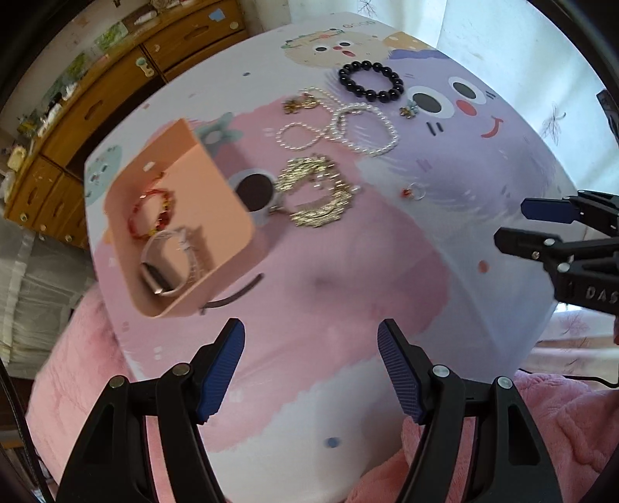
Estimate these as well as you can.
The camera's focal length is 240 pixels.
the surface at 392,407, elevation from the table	0 millimetres
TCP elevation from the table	60 millimetres
